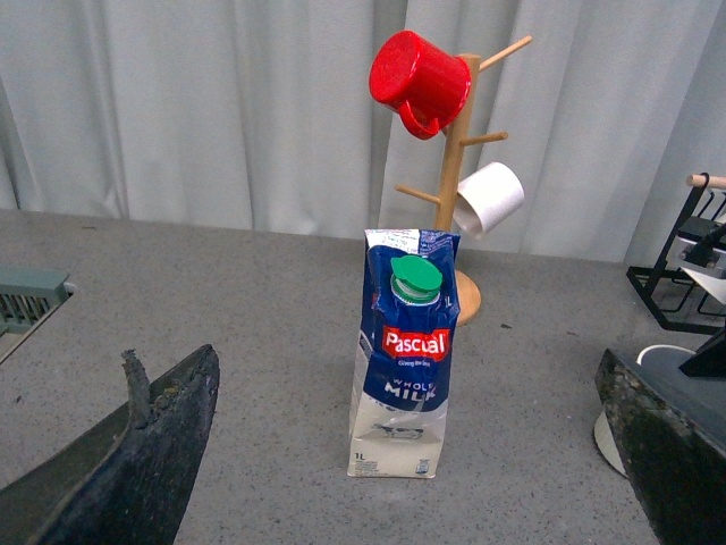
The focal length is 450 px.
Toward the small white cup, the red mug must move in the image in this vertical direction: down.
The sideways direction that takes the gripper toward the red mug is right.
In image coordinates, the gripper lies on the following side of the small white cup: left.
